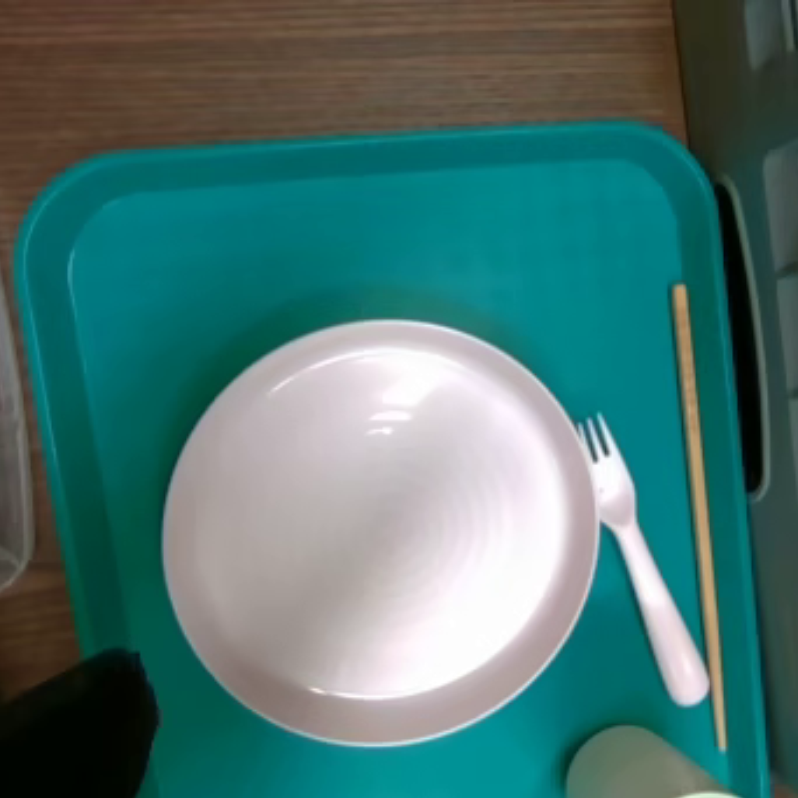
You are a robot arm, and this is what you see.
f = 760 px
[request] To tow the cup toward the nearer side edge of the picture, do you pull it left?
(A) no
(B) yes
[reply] A
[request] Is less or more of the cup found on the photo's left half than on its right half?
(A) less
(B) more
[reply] A
